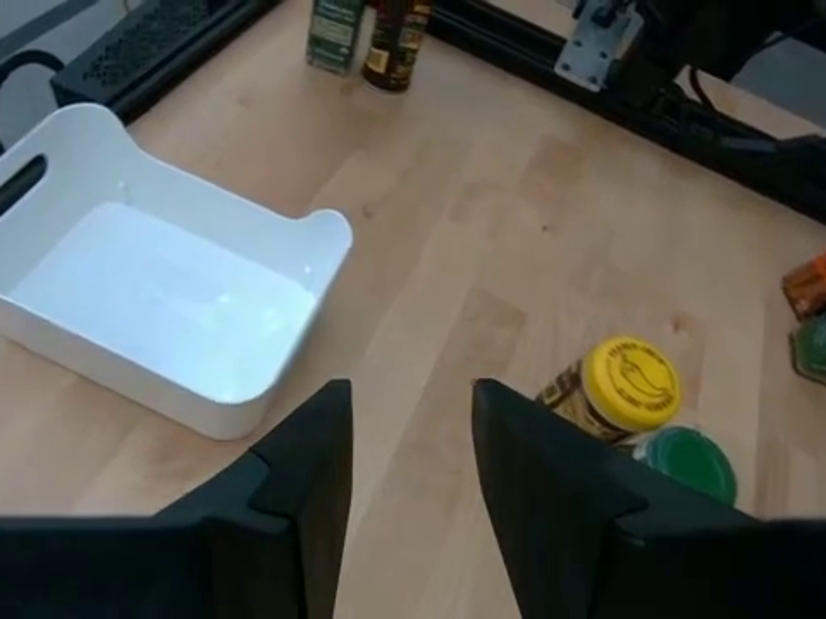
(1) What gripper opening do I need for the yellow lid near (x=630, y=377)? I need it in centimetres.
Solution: Around 4.8 centimetres.
